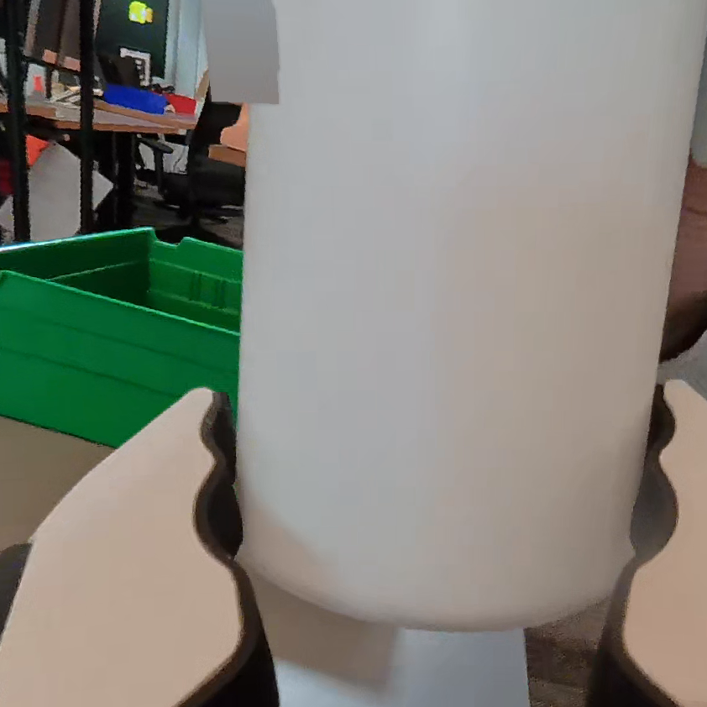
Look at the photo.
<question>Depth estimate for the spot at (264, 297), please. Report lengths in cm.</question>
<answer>Around 10.3 centimeters</answer>
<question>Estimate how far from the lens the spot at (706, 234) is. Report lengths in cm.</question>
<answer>Around 20.4 centimeters</answer>
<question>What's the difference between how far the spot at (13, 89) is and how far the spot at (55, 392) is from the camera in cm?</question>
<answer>Around 74.4 centimeters</answer>
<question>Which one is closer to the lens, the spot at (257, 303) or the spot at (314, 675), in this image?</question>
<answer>The spot at (257, 303)</answer>
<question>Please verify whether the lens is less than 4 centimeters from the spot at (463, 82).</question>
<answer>No</answer>
